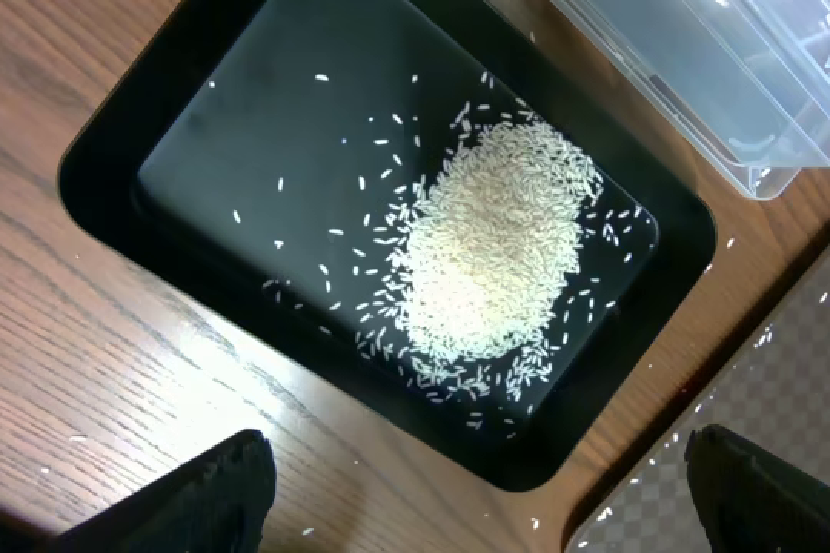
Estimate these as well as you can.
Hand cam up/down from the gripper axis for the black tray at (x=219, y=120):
up
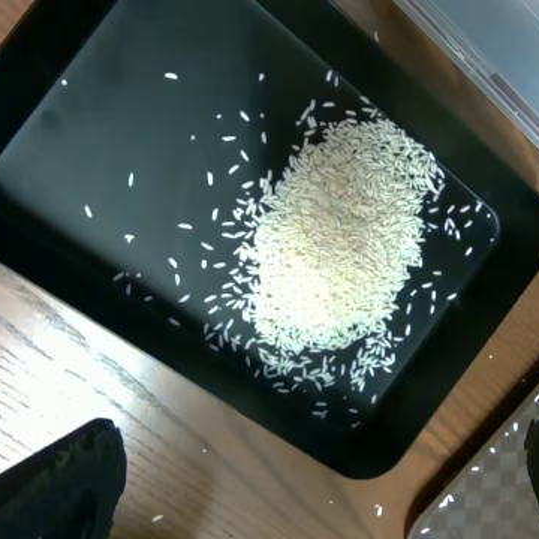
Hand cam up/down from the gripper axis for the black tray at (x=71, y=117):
up
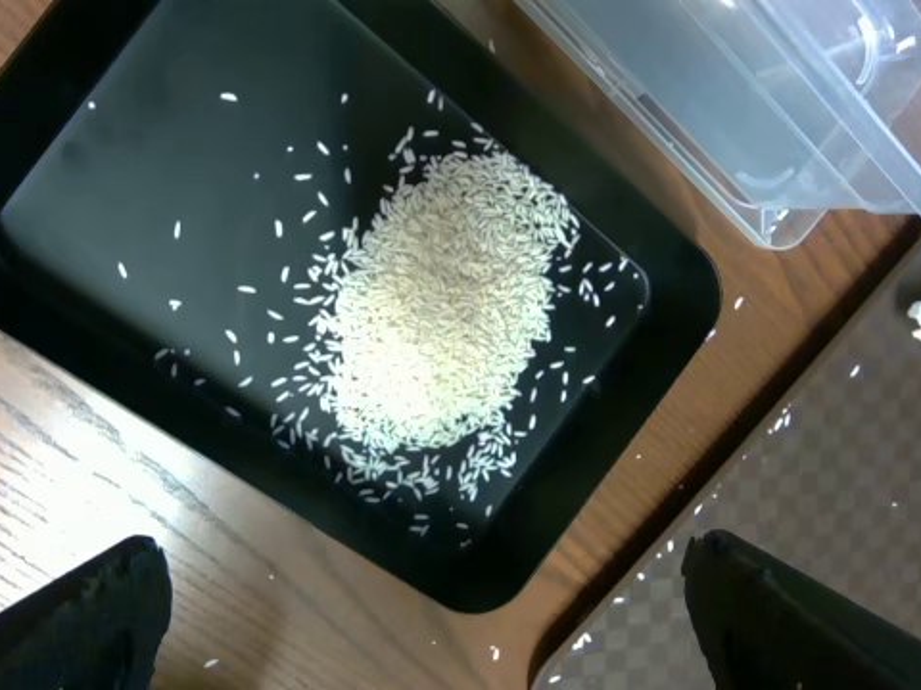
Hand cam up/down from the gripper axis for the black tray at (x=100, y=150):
up
